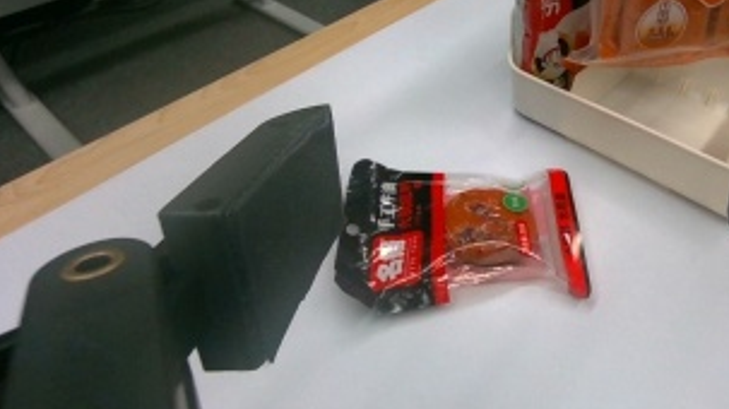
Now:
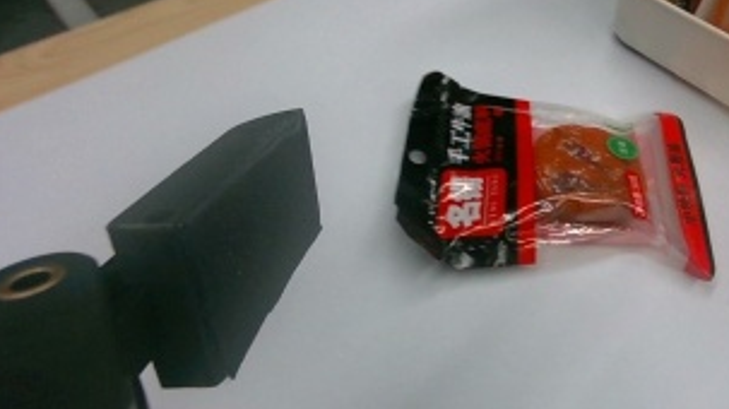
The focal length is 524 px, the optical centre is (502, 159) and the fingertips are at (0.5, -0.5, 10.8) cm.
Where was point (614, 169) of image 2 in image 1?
[508, 220]
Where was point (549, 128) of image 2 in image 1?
[457, 194]
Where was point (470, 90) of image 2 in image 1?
[395, 170]
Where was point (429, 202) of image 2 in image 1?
[363, 264]
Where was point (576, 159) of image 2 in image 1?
[477, 216]
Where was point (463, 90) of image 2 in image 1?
[389, 171]
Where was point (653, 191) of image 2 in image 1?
[544, 233]
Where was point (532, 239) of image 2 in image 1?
[445, 283]
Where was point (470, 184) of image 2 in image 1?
[395, 245]
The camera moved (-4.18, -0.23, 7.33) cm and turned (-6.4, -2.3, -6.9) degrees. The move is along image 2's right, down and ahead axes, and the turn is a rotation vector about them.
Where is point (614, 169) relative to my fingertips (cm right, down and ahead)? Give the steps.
Match in image 1: (508, 220)
Lens distortion: small
With the camera's turn undone = (508, 220) rotated by (6.4, 2.3, 6.9) degrees = (525, 163)
Disparity in x = 525 - 614 = -89 px
Pixels from centre = 525 - 502 = 23 px
Depth = (focal length × move right - pixels from centre × move ahead) / disparity = (524 × (-4.18) - 23 × 7.33) / (-89) = (-2190.32 - 168.59) / (-89) = -2358.91 / (-89) = 26.5 cm
Right of the camera = (x - centre x) × depth / focal length = (614 - 502) × 26.5 / 524 = 5.7 cm
Down from the camera = (y - centre y) × depth / focal length = (169 - 159) × 26.5 / 524 = 0.5 cm
From the fingertips = (right, down, depth) - fingertips = (5.7, 0.5, 26.5) - (0.5, -0.5, 10.8) = (5.2, 1.0, 15.7) cm
Would closing now pinch that exact spot? no
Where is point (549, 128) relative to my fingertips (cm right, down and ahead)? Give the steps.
Match in image 1: (457, 194)
Lens distortion: small
With the camera's turn undone = (457, 194) rotated by (6.4, 2.3, 6.9) degrees = (478, 131)
Disparity in x = 478 - 549 = -71 px
Pixels from centre = 478 - 502 = -24 px
Depth = (focal length × move right - pixels from centre × move ahead) / disparity = (524 × (-4.18) - (-24) × 7.33) / (-71) = (-2190.32 - (-175.92)) / (-71) = -2014.4 / (-71) = 28.4 cm
Right of the camera = (x - centre x) × depth / focal length = (549 - 502) × 28.4 / 524 = 2.5 cm
Down from the camera = (y - centre y) × depth / focal length = (128 - 159) × 28.4 / 524 = -1.7 cm
From the fingertips = (right, down, depth) - fingertips = (2.5, -1.7, 28.4) - (0.5, -0.5, 10.8) = (2.0, -1.2, 17.6) cm
Would closing now pinch that exact spot? no
